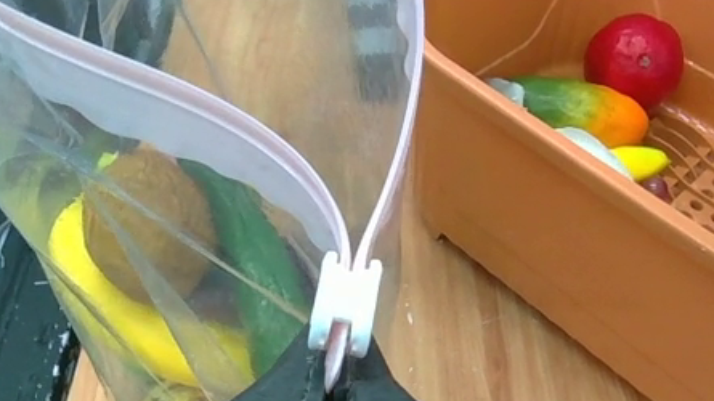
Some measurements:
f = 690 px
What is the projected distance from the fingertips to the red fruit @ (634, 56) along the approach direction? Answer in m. 0.347 m
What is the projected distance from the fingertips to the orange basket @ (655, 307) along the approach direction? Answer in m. 0.120 m
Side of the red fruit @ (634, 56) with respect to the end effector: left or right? Right
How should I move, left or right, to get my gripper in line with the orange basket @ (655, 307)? Right
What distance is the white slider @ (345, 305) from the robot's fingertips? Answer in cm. 2.9 cm
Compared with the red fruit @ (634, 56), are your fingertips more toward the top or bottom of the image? Bottom
